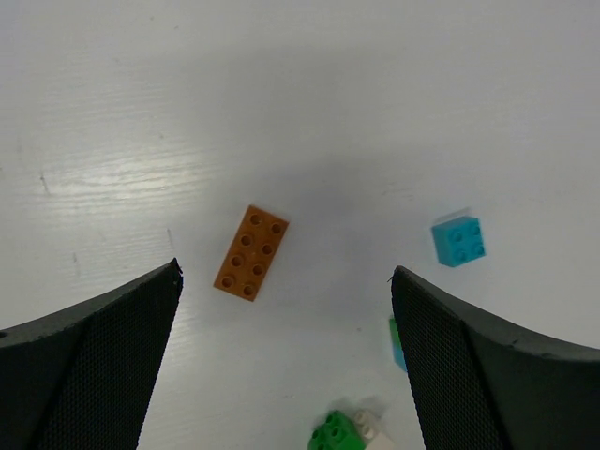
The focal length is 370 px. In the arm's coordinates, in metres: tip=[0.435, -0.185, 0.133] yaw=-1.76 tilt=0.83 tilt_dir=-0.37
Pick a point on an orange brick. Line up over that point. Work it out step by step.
Orange brick: pixel (251, 251)
Spot straight below the gripper: (260, 241)
Gap right in the picture ≈ -0.006 m
Gap up in the picture ≈ -0.007 m
Picture right, in the arm's axes = (cos(yaw), sin(yaw)) = (cos(-1.76), sin(-1.76)) = (-0.188, -0.982)
Picture up, in the arm's axes = (-sin(yaw), cos(yaw)) = (0.982, -0.188)
Move = gap right × picture right + gap up × picture up = -0.006 × (-0.188, -0.982) + (-0.007) × (0.982, -0.188) = (-0.006, 0.007) m
Goal = tip + move = (0.435, -0.185) + (-0.006, 0.007) = (0.429, -0.178) m
Distance to move = √((-0.006)² + 0.007²) = 0.009 m
Lined up before moving (within 0.02 m)? 0.009 < 0.02, so yes
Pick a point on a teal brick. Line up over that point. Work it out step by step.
Teal brick: pixel (458, 240)
Spot straight below the gripper: (260, 241)
Gap right in the picture ≈ 0.152 m
Gap up in the picture ≈ 0.000 m
Picture right, in the arm's axes = (cos(yaw), sin(yaw)) = (cos(-1.76), sin(-1.76)) = (-0.188, -0.982)
Picture up, in the arm's axes = (-sin(yaw), cos(yaw)) = (0.982, -0.188)
Move = gap right × picture right + gap up × picture up = 0.152 × (-0.188, -0.982) + 0.000 × (0.982, -0.188) = (-0.029, -0.149) m
Goal = tip + move = (0.435, -0.185) + (-0.029, -0.149) = (0.406, -0.334) m
Distance to move = √((-0.029)² + (-0.149)²) = 0.152 m
Lined up before moving (within 0.02 m)? 0.152 ≥ 0.02, so no
